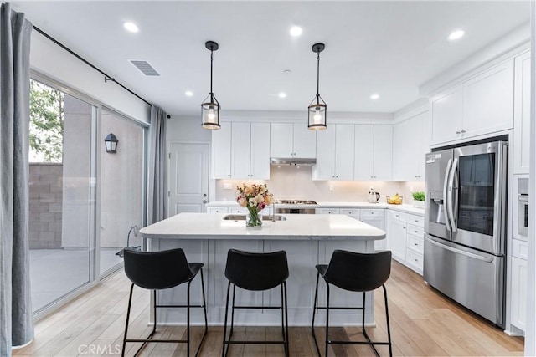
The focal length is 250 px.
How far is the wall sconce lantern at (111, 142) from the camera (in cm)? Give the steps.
Edge pixels: (111, 132), (111, 153)
True size ≈ 31.2 cm
Size in the image = 153 - 132 = 21 px
Distance = focal length × true size / size in the image = 250 × 31.2 / 21 = 371.4 cm
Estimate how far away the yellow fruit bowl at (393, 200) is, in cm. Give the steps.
Edge pixels: (386, 199), (402, 199)
True size ≈ 31.9 cm
Size in the image = 402 - 386 = 16 px
Distance = focal length × true size / size in the image = 250 × 31.9 / 16 = 498.4 cm
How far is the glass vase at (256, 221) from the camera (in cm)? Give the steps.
Edge pixels: (248, 210), (248, 227)
True size ≈ 15.6 cm
Size in the image = 227 - 210 = 17 px
Distance = focal length × true size / size in the image = 250 × 15.6 / 17 = 229.4 cm
